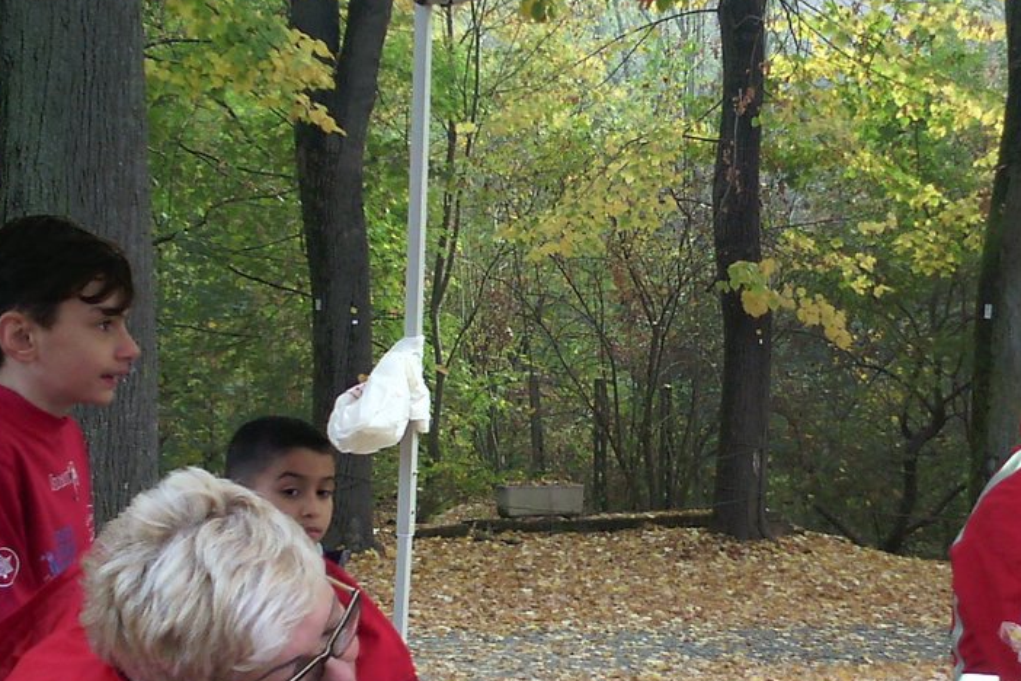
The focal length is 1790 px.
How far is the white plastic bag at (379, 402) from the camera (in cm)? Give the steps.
Endpoints: (327, 436), (424, 346)
Real span ≈ 37.1 cm
Span in the image = √((424 − 327)² + (436 − 346)²) = 132 px
Depth = focal length × real span ÷ span in the image = 1790 × 37.1 ÷ 132 = 503.1 cm
